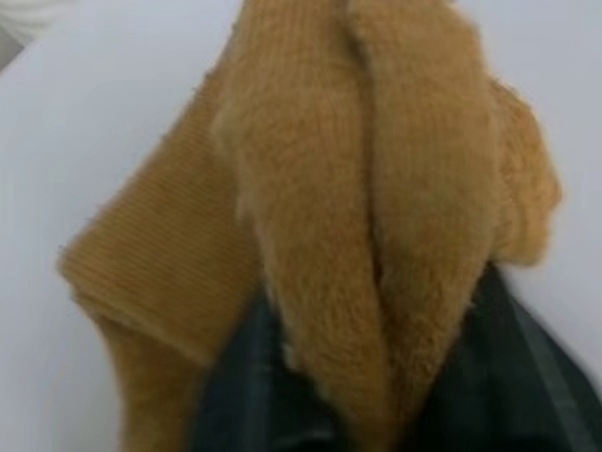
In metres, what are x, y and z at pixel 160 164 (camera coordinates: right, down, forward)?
(-0.023, -0.010, 0.098)

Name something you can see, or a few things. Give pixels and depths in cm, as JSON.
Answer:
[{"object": "mustard sock", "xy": [347, 242], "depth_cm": 6.1}]

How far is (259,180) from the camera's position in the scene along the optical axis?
2.55 inches

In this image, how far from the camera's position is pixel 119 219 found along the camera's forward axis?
0.314ft

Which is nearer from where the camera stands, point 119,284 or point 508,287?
point 508,287

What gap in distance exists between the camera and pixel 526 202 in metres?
0.081

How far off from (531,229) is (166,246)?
0.054m

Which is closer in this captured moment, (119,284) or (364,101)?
(364,101)

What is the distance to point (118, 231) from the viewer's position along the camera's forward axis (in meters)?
0.095

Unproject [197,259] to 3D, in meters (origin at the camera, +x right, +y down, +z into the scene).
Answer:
(-0.016, 0.005, 0.093)

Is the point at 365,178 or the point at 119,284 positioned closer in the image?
the point at 365,178

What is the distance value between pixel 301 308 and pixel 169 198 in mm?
43

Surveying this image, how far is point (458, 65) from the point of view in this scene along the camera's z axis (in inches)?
2.62

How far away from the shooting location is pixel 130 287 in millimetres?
93

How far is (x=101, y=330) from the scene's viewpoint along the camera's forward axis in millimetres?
97

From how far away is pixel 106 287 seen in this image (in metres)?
0.093
